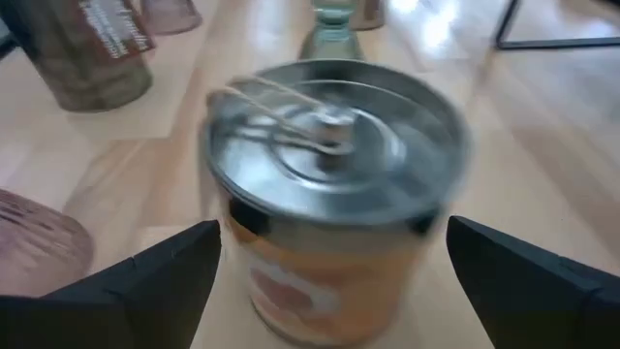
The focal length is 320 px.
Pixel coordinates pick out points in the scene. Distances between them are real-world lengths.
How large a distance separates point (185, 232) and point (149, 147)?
0.500 feet

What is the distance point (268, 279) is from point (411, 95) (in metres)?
0.073

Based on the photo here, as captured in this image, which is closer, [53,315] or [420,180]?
[53,315]

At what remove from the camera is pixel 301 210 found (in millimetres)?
71

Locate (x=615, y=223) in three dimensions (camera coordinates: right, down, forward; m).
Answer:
(0.177, 0.026, 0.180)

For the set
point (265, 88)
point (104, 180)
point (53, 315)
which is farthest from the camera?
point (104, 180)

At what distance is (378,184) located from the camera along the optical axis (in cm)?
7.9

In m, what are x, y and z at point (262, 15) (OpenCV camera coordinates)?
(-0.057, -0.202, 0.392)

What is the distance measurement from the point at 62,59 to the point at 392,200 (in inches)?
10.02

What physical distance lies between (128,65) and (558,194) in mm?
314

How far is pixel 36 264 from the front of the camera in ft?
0.519

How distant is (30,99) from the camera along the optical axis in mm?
262

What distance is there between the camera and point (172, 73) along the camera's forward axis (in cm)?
29.1

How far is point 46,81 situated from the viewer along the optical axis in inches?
9.34

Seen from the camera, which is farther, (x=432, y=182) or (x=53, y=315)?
(x=432, y=182)

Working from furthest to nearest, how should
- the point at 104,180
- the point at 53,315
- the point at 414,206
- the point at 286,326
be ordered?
1. the point at 104,180
2. the point at 286,326
3. the point at 414,206
4. the point at 53,315

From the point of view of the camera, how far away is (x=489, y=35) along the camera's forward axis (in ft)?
1.155

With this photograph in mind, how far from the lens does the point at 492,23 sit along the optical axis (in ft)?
1.225

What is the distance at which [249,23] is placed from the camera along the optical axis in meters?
0.374

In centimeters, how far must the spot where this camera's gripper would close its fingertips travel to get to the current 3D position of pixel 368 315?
3.2

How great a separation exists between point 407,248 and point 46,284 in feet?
0.563

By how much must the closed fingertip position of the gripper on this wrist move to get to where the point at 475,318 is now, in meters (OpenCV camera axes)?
(0.066, 0.046, 0.034)

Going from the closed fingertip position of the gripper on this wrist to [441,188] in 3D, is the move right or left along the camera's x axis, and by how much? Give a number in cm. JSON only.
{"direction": "right", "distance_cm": 2.2}

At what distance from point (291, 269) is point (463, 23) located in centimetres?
40.4

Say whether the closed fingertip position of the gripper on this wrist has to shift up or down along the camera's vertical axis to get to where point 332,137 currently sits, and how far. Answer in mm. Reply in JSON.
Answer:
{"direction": "up", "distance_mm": 29}

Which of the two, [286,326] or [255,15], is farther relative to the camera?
[255,15]

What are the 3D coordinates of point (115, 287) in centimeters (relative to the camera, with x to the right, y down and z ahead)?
(-3.7, 2.1, 6.0)
